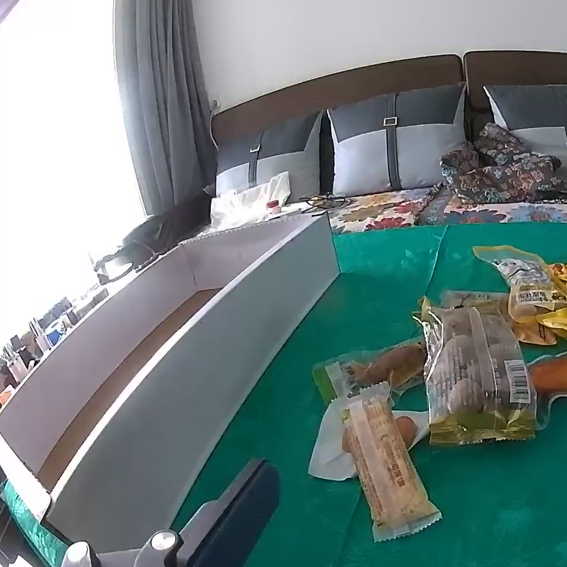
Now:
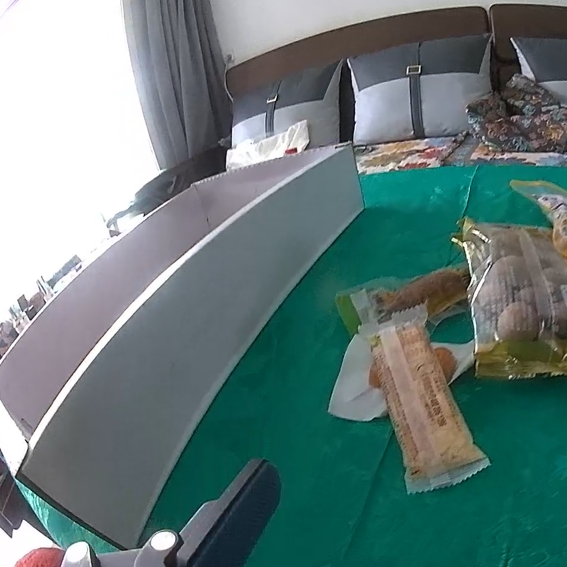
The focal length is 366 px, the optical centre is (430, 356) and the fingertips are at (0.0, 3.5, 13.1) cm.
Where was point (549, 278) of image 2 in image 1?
[494, 354]
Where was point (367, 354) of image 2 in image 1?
[339, 425]
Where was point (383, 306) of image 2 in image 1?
[354, 377]
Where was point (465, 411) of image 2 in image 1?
[422, 473]
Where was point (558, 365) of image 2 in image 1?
[503, 431]
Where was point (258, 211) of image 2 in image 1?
[245, 285]
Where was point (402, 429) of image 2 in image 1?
[369, 489]
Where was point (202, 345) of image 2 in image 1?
[198, 410]
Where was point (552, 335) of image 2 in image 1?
[496, 406]
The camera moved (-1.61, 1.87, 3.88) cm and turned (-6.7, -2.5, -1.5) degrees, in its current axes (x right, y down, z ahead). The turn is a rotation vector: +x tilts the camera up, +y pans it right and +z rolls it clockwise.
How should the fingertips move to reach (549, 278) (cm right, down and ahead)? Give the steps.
In image 1: (494, 354)
Lens distortion: too large to triangulate
Depth by eye ≈ 21.1 cm
Right of the camera ≈ 7.2 cm
Down from the camera ≈ -4.8 cm
Offset = (right, down, depth) − fingertips = (7.2, -4.8, 21.1) − (0.0, 3.5, 13.1) = (7.2, -8.3, 8.0) cm
Would the fingertips close on that exact spot? no
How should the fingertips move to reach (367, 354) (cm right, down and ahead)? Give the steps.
In image 1: (339, 425)
Lens distortion: small
Without the rotation = (339, 425) rotated by (6.7, 2.5, 1.5) degrees = (356, 379)
Disparity in y = 379 − 354 = 25 px
Pixels from centre = 379 − 356 = 23 px
Depth = (focal length × move down − pixels from centre × move ahead) / disparity = (366 × 1.87 − 23 × 3.88) / 25 = (684.42 − 89.24) / 25 = 595.18 / 25 = 23.8 cm
Right of the camera = (x − centre x) × depth / focal length = (367 − 430) × 23.8 / 366 = -4.1 cm
Down from the camera = (y − centre y) × depth / focal length = (354 − 356) × 23.8 / 366 = -0.1 cm
Offset = (right, down, depth) − fingertips = (-4.1, -0.1, 23.8) − (0.0, 3.5, 13.1) = (-4.1, -3.6, 10.7) cm
Would the fingertips close on that exact spot? no
